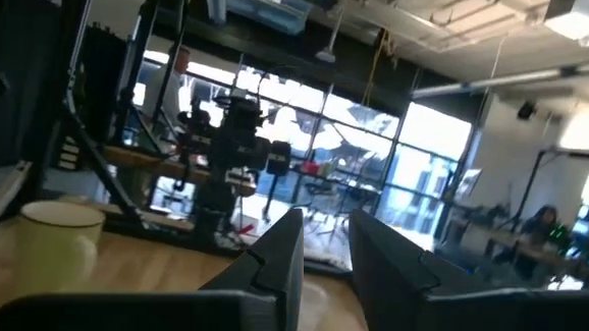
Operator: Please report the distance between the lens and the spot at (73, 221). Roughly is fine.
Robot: 43 cm
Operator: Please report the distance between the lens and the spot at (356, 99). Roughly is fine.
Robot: 463 cm
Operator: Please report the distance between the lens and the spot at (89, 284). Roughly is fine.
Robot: 50 cm
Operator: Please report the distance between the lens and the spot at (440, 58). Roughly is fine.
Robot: 438 cm
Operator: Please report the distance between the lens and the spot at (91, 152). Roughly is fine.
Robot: 70 cm
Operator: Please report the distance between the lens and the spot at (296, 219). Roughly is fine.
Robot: 10 cm
